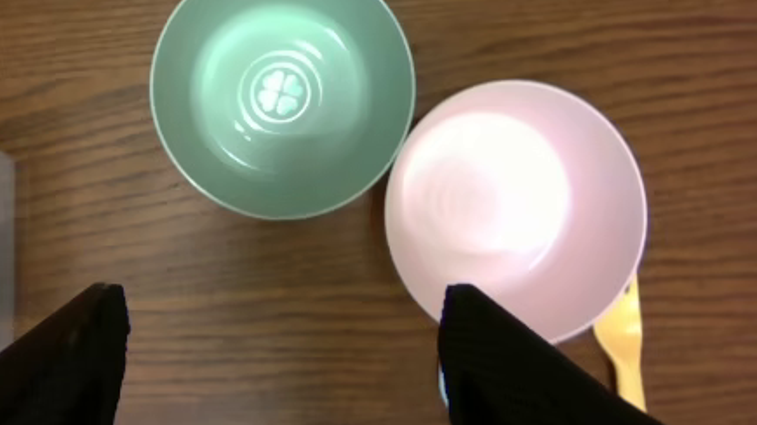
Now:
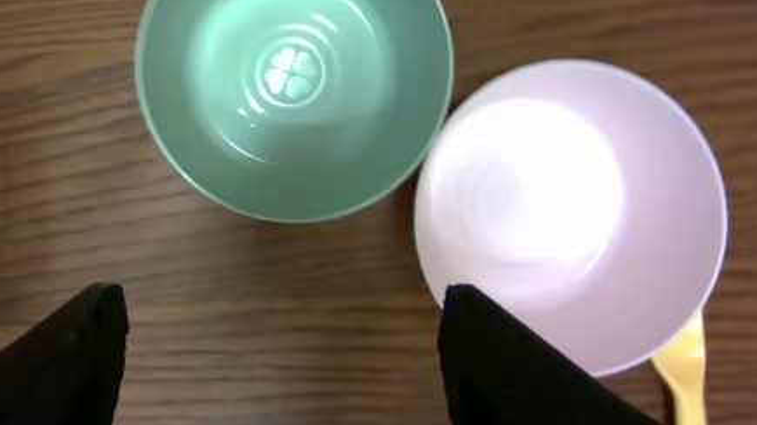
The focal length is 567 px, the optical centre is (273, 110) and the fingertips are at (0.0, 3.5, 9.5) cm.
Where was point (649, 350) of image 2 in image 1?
[584, 324]
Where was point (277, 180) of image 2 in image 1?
[269, 184]
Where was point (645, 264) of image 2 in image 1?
[585, 254]
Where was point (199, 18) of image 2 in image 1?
[201, 47]
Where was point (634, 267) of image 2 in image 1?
[576, 257]
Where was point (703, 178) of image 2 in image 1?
[629, 182]
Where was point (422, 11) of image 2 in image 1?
[388, 40]
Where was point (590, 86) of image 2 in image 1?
[536, 102]
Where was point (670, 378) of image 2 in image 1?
[612, 353]
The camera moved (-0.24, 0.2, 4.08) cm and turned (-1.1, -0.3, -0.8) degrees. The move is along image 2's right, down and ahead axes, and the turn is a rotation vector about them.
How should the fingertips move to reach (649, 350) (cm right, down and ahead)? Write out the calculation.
In image 1: (584, 324)
Lens distortion: small
With the camera's turn undone = (584, 324) rotated by (1.1, 0.3, 0.8) degrees = (583, 317)
Disparity in x = 583 - 649 = -66 px
Pixels from centre = 583 - 273 = 310 px
Depth = (focal length * move right - pixels from centre * move ahead) / disparity = (567 * (-0.24) - 310 * 4.08) / (-66) = (-136.08 - 1264.8) / (-66) = -1400.88 / (-66) = 21.2 cm
Right of the camera ~ 14.3 cm
Down from the camera ~ 9.1 cm
Offset = (right, down, depth) - fingertips = (14.3, 9.1, 21.2) - (0.0, 3.5, 9.5) = (14.3, 5.6, 11.7) cm
Between the fingers? no
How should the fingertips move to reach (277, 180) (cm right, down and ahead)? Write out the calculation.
In image 1: (269, 184)
Lens distortion: small
With the camera's turn undone = (269, 184) rotated by (1.1, 0.3, 0.8) degrees = (271, 173)
Disparity in y = 173 - 180 = -7 px, too small to triangulate
Depth ~ 24.7 cm
Right of the camera = (x - centre x) * depth / focal length = (277 - 273) * 24.7 / 567 = 0.2 cm
Down from the camera = (y - centre y) * depth / focal length = (180 - 110) * 24.7 / 567 = 3.0 cm
Offset = (right, down, depth) - fingertips = (0.2, 3.0, 24.7) - (0.0, 3.5, 9.5) = (0.2, -0.5, 15.2) cm
Between the fingers? no
